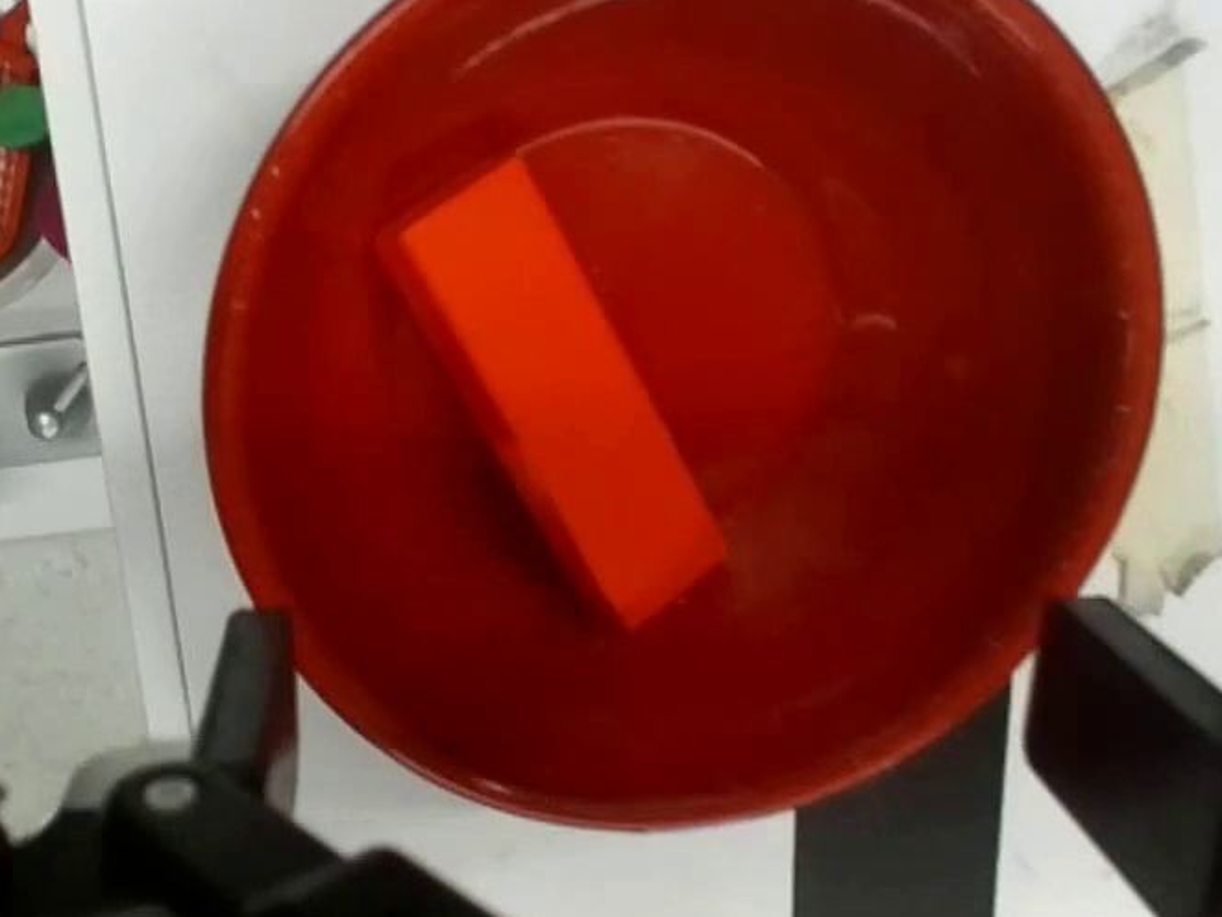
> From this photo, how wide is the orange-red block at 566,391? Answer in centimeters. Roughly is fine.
around 3 cm
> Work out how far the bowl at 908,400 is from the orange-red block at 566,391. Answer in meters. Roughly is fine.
around 0.07 m
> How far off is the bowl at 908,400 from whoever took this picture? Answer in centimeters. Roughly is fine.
around 25 cm
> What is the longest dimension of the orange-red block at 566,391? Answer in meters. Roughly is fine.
around 0.08 m
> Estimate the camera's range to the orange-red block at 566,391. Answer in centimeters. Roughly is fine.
around 24 cm
